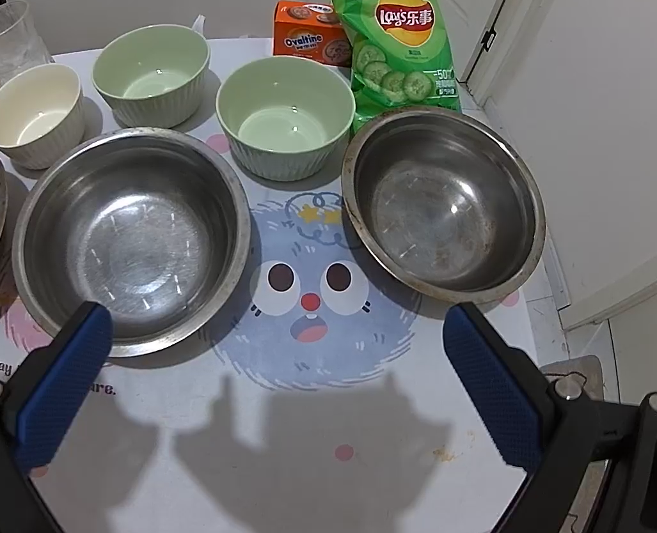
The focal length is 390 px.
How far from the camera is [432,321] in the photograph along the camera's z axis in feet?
1.04

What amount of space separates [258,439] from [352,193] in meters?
0.19

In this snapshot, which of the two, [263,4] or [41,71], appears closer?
[41,71]

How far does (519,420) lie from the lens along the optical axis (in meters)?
0.07

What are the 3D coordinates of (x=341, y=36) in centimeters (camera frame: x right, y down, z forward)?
(2.0, -24.3, 37.0)

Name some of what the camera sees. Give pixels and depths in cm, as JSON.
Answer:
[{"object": "cream bowl", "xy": [34, 115], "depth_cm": 31.8}]

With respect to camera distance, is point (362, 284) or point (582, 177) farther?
point (582, 177)

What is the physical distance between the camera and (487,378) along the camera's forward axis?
3.56 inches

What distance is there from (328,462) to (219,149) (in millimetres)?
287

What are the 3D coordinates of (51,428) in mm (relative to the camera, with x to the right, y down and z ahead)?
(-58, 39, 66)

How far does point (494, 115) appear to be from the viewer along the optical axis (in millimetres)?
1367

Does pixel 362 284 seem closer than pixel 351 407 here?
No

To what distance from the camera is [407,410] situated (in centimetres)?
28.7

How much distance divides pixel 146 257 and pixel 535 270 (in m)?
1.23

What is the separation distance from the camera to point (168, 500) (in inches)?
9.18

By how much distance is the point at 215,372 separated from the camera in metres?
0.28

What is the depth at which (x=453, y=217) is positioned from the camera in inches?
14.00

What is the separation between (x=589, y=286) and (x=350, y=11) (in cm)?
112.8
